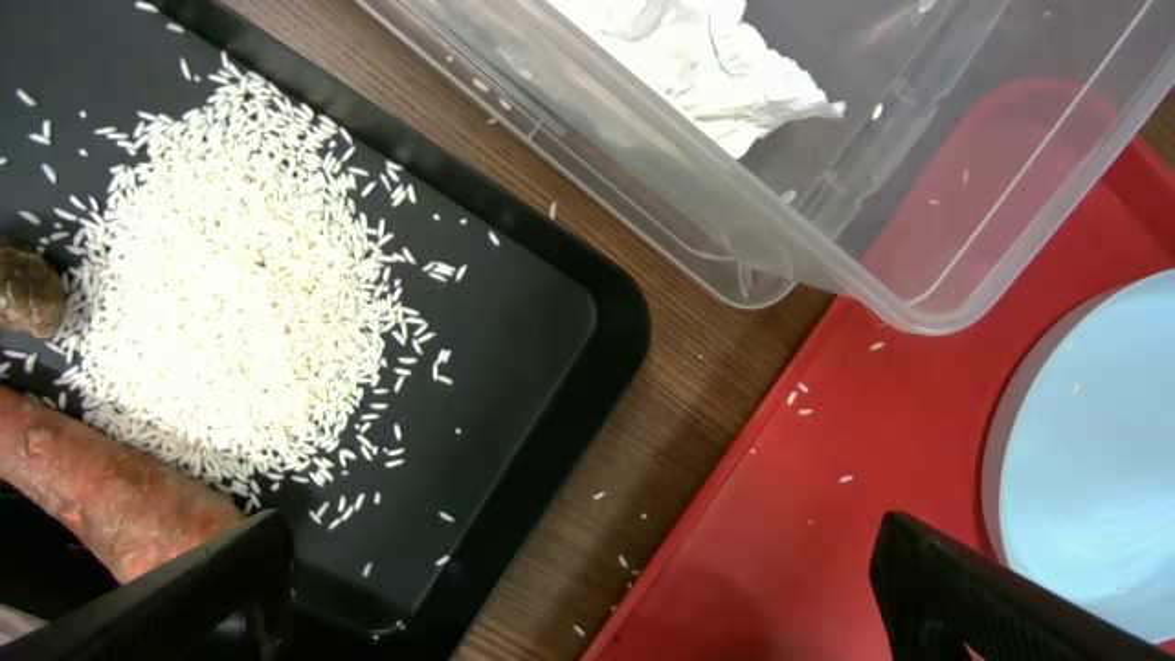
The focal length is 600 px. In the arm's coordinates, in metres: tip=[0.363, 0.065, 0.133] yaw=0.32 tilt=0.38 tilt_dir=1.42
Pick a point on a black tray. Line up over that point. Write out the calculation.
Black tray: at (540, 320)
Where the gripper would land: (522, 375)
Gap right in the picture ≈ 0.007 m
Gap up in the picture ≈ 0.021 m
Picture right, in the arm's axes = (cos(yaw), sin(yaw)) = (cos(0.32), sin(0.32)) = (0.949, 0.315)
Picture up, in the arm's axes = (-sin(yaw), cos(yaw)) = (-0.315, 0.949)
Move = gap right × picture right + gap up × picture up = 0.007 × (0.949, 0.315) + 0.021 × (-0.315, 0.949) = (0.000, 0.022) m
Goal = tip + move = (0.363, 0.065) + (0.000, 0.022) = (0.363, 0.087) m
Distance to move = √(0.000² + 0.022²) = 0.022 m
Lined up already (within 0.02 m)? 0.022 ≥ 0.02, so no
